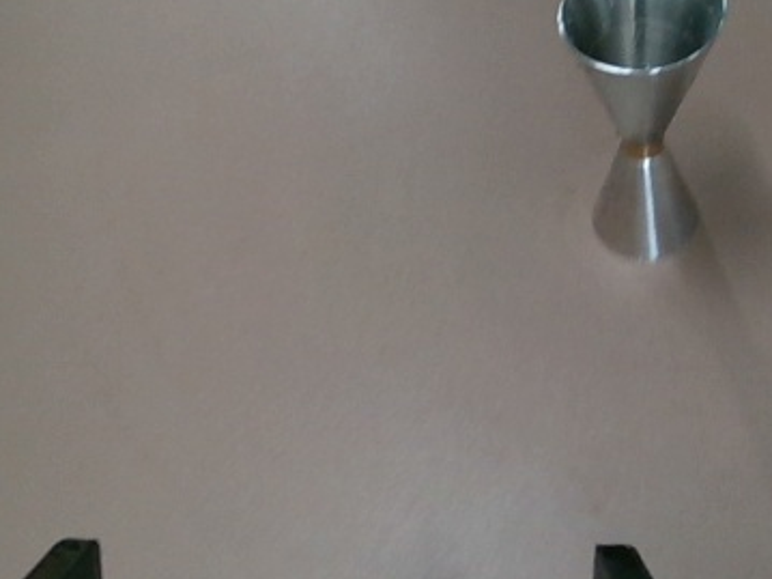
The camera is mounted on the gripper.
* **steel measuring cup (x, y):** <644, 100>
